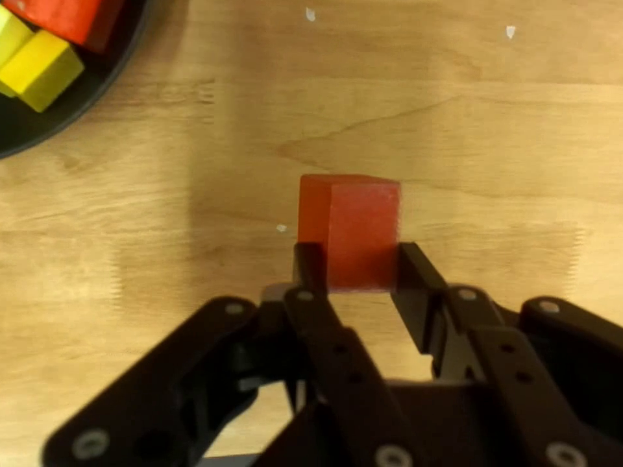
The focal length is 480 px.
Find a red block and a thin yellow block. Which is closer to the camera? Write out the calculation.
Red block: pixel (350, 203), depth ≈ 15.5 cm
Thin yellow block: pixel (38, 73), depth ≈ 18.1 cm
Comparison: 15.5 < 18.1
Closer to the camera: red block
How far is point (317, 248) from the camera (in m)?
0.160
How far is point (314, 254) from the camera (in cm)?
15.6
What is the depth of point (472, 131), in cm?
25.7
